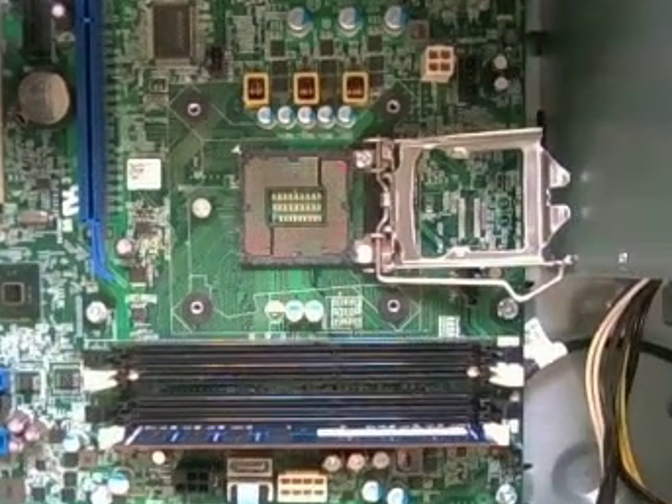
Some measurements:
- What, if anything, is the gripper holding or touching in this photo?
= No gripper is visible in the photo, and nothing is seen being held.
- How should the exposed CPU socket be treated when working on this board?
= Avoid touching its delicate contacts.
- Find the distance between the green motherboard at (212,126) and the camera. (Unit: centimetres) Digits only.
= 29.7
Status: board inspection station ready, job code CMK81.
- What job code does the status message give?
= CMK81
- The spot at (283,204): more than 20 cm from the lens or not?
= Yes.
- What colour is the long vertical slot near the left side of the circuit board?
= The long vertical slot is blue.
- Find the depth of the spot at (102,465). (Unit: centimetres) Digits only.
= 29.4
